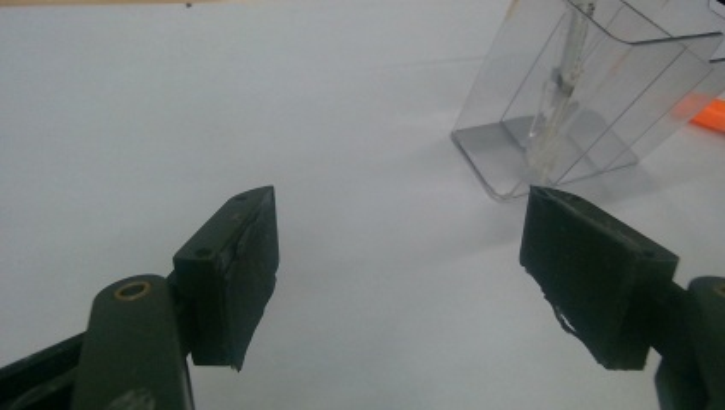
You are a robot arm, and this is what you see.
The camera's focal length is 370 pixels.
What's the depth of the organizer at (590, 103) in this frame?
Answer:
about 6.1 inches
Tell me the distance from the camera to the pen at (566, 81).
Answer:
about 6.1 inches
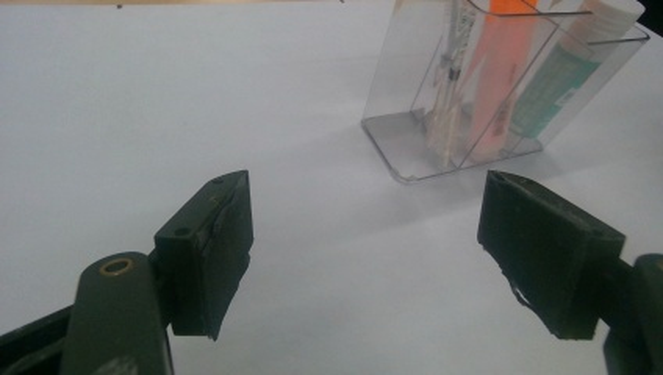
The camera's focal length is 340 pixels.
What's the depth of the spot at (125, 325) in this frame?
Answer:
about 1.9 inches
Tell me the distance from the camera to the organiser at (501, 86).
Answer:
about 6.3 inches
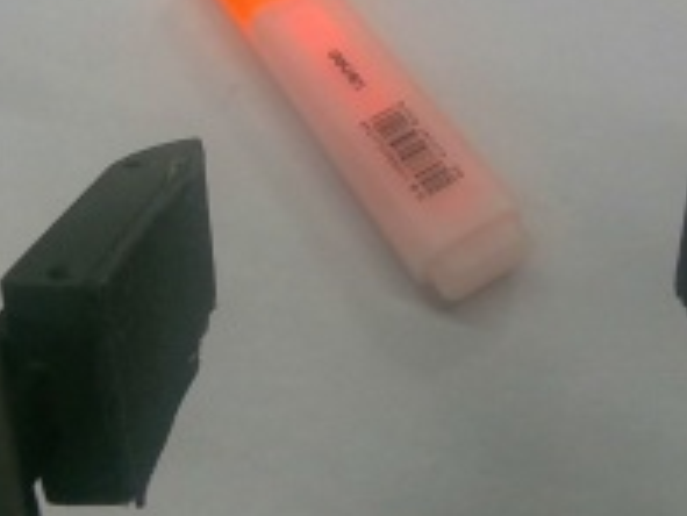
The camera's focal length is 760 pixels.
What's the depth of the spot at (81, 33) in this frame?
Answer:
about 7.7 inches
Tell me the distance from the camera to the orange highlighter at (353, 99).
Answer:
about 6.2 inches
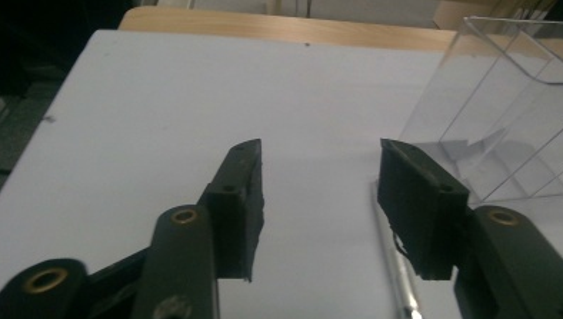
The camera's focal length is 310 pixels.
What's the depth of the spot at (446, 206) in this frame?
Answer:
about 2.9 inches
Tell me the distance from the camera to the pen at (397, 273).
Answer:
about 6.8 inches
